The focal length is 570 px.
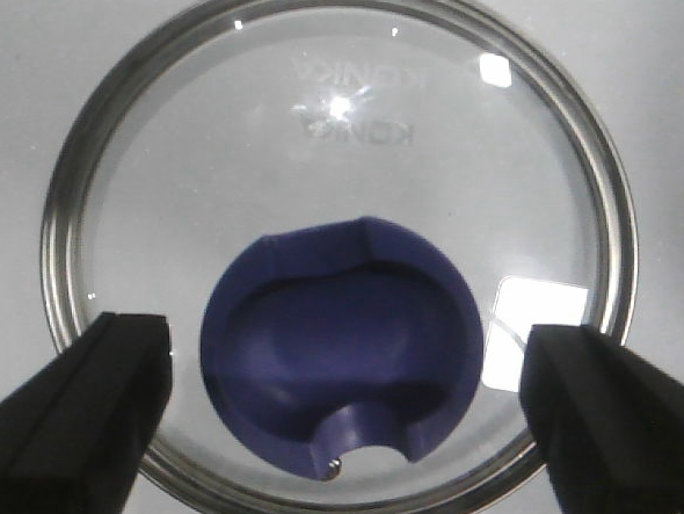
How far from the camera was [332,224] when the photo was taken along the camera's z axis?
0.123 meters

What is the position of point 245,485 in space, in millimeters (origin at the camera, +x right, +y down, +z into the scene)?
(-32, 76, 197)

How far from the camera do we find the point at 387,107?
16.7 cm

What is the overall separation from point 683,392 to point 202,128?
13.8cm

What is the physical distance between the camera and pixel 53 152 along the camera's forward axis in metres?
0.170

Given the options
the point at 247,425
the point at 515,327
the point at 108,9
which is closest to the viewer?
the point at 247,425

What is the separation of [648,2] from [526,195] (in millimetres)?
63

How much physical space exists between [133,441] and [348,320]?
0.057 m

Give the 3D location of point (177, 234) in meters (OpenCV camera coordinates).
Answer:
(-0.051, -0.007, 0.176)

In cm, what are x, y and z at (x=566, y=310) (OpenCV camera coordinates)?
(7.1, 1.7, 18.2)

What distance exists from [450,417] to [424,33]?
105 mm

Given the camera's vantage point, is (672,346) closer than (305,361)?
No

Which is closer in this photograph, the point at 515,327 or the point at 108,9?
the point at 108,9

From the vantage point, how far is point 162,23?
0.159 metres

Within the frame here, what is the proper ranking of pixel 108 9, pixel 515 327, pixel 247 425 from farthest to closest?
1. pixel 515 327
2. pixel 108 9
3. pixel 247 425

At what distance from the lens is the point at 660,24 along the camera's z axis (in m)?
0.161

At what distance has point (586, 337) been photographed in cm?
10.0

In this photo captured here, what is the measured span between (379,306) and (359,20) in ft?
0.279

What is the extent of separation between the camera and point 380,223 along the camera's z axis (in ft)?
0.388

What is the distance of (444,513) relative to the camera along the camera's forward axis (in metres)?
0.192

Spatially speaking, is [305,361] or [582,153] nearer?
[305,361]

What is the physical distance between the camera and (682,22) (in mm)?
160

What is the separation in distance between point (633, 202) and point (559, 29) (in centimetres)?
5.5
